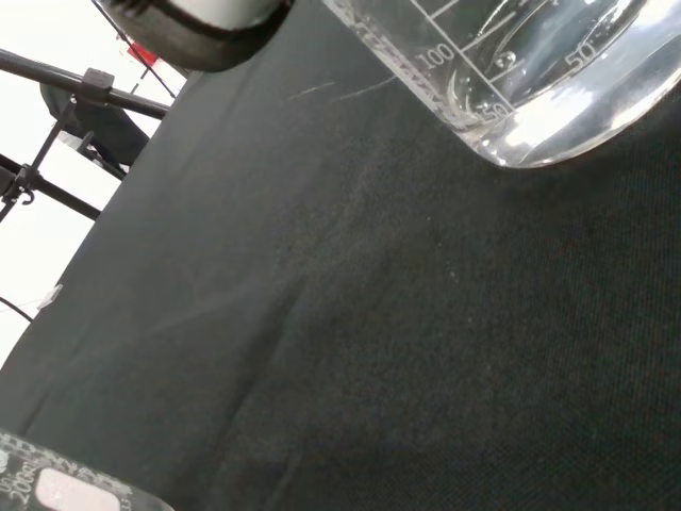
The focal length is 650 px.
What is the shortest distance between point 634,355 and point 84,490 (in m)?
0.122

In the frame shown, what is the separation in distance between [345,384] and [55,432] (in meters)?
0.223

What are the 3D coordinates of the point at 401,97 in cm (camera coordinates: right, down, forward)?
(2.1, -5.8, 23.6)

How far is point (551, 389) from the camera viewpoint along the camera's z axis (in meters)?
0.110

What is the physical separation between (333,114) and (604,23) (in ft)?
0.558

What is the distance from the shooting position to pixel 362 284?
179 mm

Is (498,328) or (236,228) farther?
(236,228)

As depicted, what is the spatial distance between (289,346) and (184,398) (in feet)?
0.193

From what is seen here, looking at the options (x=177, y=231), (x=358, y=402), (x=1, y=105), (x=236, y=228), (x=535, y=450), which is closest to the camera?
(x=535, y=450)

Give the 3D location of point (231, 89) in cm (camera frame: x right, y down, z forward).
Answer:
(-8.7, -13.0, 50.7)

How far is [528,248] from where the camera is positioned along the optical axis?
135mm

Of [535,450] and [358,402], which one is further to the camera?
[358,402]

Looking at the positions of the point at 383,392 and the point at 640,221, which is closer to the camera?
the point at 640,221

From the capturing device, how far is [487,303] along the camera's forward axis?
5.30 inches

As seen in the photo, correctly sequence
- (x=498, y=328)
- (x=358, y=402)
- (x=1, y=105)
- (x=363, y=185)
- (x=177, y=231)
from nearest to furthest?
(x=498, y=328)
(x=358, y=402)
(x=363, y=185)
(x=177, y=231)
(x=1, y=105)

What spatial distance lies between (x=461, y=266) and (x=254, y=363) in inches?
3.18

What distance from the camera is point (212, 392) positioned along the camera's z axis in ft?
0.696

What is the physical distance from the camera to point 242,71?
0.518m

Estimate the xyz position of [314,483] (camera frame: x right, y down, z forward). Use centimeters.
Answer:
(-0.6, 5.0, 14.4)

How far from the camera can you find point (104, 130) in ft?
9.527

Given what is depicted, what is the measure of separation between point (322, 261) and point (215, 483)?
0.072 m

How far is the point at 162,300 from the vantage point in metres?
0.316

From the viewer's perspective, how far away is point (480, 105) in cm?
13.8
